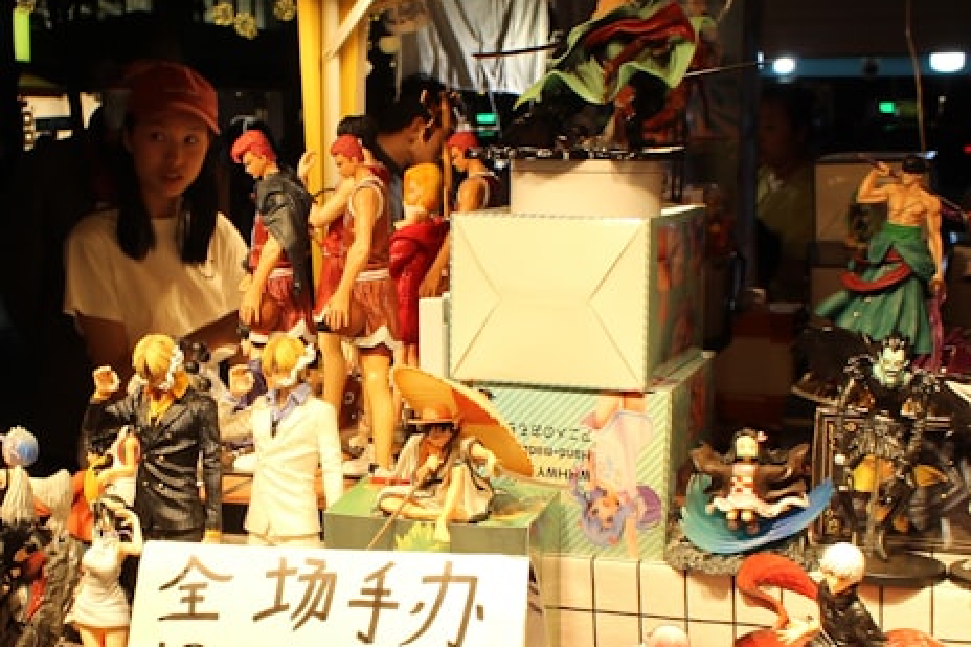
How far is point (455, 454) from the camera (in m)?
2.963
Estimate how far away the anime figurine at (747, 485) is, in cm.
296.3
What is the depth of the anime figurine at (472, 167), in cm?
411.5
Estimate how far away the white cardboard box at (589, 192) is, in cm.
327.3
